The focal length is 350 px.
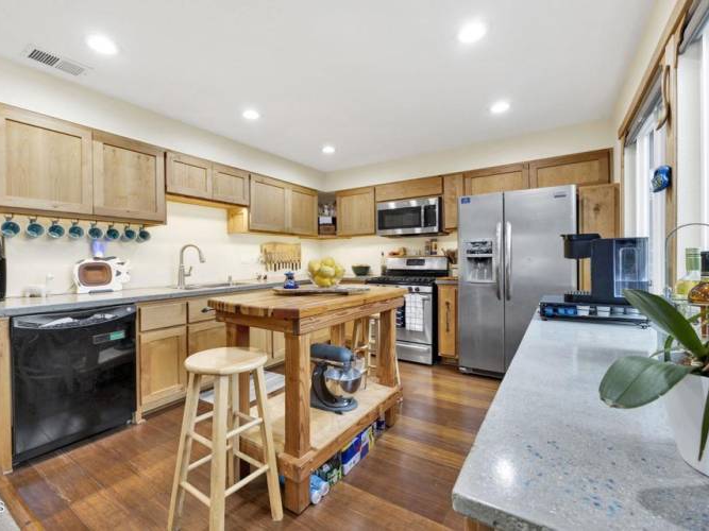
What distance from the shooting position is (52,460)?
77.1 inches

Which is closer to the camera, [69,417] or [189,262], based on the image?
[69,417]

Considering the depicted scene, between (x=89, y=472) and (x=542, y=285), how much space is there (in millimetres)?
3605

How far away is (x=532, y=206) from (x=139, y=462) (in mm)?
3606

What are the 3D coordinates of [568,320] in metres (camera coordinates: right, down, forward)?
(1.02, 0.26, 1.75)

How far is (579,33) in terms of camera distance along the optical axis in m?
2.17

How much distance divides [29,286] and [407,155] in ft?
13.1

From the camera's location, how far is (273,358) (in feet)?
12.0

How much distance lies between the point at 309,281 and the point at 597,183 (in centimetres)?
319

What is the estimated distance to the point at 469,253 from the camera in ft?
11.9

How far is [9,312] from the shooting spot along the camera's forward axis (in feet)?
5.89

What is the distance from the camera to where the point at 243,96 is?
2790 millimetres

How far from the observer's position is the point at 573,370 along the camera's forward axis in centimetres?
100

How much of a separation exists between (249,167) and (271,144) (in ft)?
1.17

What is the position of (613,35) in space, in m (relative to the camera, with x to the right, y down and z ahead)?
(1.55, -1.38, 2.21)

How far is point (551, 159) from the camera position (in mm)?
3671

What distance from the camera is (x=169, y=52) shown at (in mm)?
2182

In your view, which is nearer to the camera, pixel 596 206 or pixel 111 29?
pixel 111 29

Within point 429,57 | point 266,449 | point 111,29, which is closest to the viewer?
point 266,449

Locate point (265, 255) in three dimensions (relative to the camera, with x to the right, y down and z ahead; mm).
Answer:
(-1147, -129, 4413)

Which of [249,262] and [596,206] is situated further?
[249,262]

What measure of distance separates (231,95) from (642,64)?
110 inches

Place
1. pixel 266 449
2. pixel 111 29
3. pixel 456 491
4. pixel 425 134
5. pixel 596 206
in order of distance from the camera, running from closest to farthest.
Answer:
pixel 456 491
pixel 266 449
pixel 111 29
pixel 596 206
pixel 425 134
